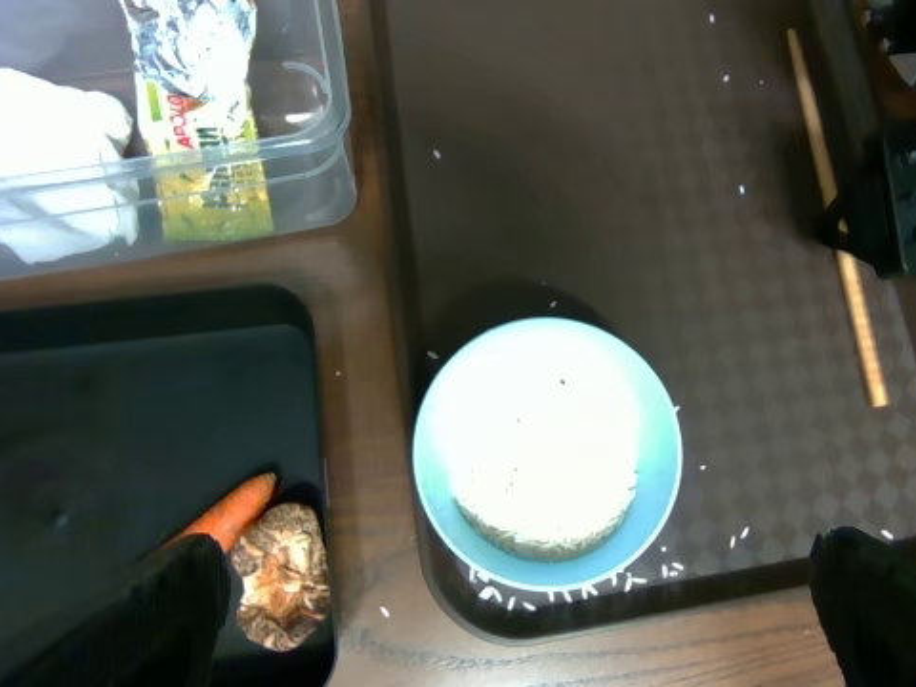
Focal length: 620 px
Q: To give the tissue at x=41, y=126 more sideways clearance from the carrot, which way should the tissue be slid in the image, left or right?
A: left
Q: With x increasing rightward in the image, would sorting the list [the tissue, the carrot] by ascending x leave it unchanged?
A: yes
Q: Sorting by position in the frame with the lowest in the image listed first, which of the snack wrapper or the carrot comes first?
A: the carrot
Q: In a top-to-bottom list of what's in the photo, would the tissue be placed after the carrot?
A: no
